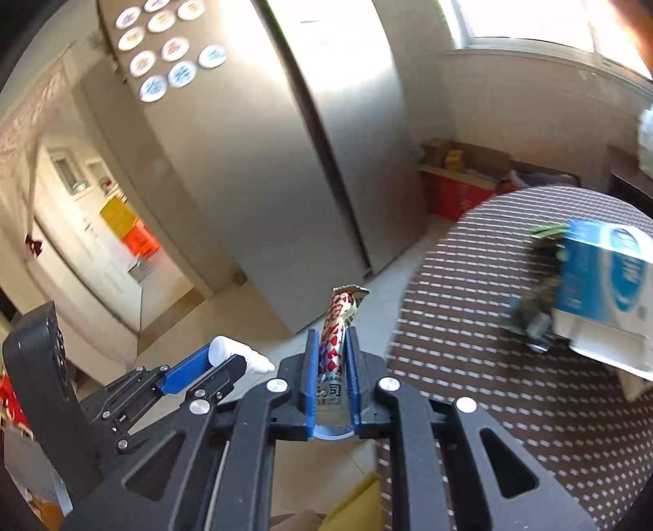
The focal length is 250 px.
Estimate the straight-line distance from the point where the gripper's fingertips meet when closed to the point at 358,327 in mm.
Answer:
962

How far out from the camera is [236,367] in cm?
16.9

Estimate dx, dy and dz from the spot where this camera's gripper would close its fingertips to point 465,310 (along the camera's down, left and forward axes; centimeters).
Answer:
(-0.2, -12.3, 7.4)

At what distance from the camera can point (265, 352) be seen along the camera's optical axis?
3.668 ft

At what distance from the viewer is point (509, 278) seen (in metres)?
0.204

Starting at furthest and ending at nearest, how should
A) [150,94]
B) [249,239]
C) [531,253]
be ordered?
[249,239] > [150,94] > [531,253]

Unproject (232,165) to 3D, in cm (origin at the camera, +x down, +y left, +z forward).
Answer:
(-31.3, 28.2, 64.7)

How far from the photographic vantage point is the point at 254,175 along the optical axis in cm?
70.0

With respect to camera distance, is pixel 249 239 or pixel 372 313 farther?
pixel 372 313

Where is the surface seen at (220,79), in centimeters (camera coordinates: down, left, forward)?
(-53.1, 30.0, 49.1)

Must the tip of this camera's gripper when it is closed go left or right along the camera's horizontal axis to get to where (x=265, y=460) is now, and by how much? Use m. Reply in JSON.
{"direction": "left", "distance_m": 0.017}

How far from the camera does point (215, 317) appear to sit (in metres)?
1.413

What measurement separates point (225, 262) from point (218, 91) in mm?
1183

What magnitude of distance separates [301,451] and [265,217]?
83.8cm

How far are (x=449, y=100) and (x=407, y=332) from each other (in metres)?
1.373

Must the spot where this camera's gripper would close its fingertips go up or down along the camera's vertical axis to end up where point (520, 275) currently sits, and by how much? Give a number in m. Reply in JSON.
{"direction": "up", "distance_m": 0.034}

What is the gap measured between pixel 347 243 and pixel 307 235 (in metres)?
0.200

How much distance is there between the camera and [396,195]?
106.9 cm

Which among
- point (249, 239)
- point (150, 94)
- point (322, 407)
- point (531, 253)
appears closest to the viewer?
point (322, 407)

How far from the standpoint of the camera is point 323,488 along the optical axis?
24.35 inches

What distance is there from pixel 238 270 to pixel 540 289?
1.663m

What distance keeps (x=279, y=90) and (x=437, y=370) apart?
787 mm

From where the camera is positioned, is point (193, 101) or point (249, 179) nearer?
point (193, 101)

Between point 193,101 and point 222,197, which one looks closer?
point 193,101

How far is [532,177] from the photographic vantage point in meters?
0.738

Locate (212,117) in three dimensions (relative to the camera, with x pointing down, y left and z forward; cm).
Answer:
(-42.9, 32.1, 54.3)

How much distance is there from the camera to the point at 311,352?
0.312 ft
